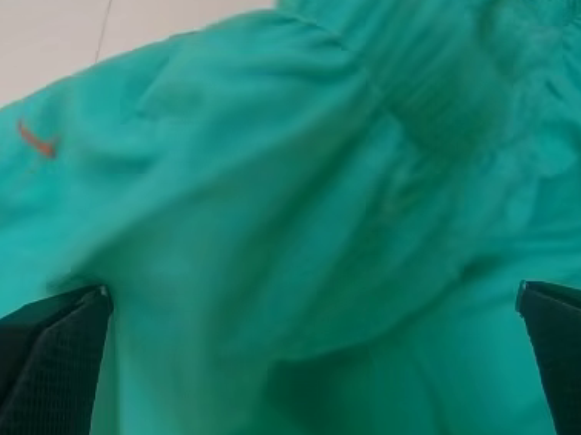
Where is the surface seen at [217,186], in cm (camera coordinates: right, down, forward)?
(-1.2, -0.5, 9.7)

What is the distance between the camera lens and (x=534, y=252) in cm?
19.8

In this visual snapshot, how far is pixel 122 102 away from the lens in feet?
0.385

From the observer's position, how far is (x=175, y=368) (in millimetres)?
104

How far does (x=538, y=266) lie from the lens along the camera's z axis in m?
0.196

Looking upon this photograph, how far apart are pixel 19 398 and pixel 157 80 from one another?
0.062 metres

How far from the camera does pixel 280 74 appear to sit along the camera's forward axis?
0.100 m

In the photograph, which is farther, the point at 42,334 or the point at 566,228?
the point at 566,228

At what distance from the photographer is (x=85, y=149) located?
11.3cm

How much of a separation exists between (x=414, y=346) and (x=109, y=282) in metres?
0.117

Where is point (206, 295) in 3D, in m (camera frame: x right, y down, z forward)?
(-0.014, 0.013, 0.100)

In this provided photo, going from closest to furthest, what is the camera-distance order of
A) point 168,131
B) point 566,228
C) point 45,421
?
1. point 45,421
2. point 168,131
3. point 566,228

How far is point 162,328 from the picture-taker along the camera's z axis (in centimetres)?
10.1

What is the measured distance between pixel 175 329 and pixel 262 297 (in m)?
0.016

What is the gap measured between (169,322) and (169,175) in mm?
24

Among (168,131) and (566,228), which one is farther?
(566,228)

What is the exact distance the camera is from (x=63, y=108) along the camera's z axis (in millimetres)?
127

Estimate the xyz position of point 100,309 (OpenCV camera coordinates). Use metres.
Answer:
(-0.029, 0.014, 0.092)

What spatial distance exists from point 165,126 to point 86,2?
13.36 inches

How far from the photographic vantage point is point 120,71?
12.6cm

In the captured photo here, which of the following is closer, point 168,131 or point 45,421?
point 45,421

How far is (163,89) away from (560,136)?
0.161 m

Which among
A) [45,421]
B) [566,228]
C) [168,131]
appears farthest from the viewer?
[566,228]
